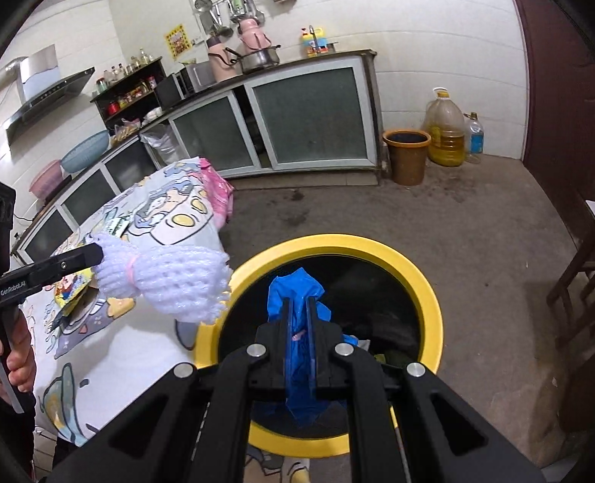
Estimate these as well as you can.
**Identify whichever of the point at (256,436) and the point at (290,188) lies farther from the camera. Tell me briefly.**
The point at (290,188) is farther.

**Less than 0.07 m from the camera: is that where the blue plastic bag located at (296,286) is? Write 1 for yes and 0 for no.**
0

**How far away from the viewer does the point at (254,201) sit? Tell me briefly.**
It's roughly 1.46 m from the lens.

